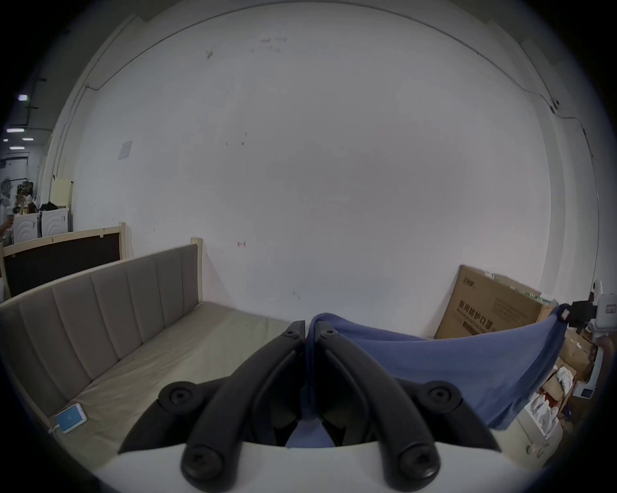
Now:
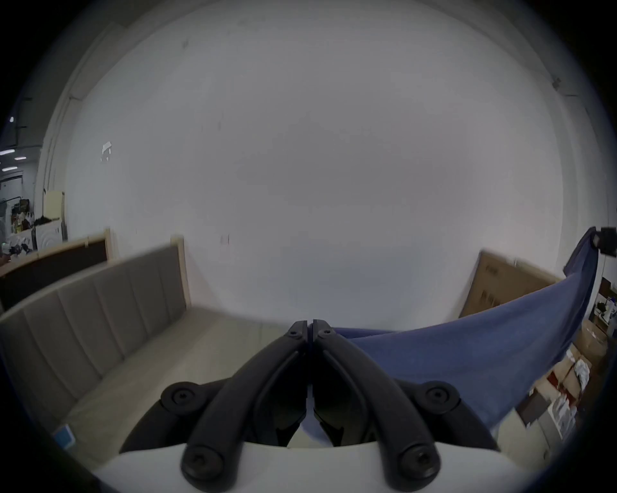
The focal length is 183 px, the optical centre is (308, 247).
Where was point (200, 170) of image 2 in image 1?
[223, 184]
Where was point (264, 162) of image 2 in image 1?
[280, 184]
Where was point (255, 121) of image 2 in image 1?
[274, 147]
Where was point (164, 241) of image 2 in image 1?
[183, 240]
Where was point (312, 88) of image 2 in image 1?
[323, 122]
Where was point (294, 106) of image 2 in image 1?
[307, 137]
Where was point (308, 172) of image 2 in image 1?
[315, 195]
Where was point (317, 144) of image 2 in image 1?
[324, 172]
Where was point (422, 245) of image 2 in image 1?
[405, 259]
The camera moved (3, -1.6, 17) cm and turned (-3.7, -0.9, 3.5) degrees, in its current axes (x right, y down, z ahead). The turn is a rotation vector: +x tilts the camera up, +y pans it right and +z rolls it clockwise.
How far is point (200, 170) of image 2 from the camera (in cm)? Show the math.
Match in image 1: (223, 184)
Lens distortion: too large to triangulate
Depth by eye: about 71.0 cm
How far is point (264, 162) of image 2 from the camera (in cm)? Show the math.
Match in image 1: (280, 184)
Lens distortion: too large to triangulate
Depth by eye: about 68.3 cm
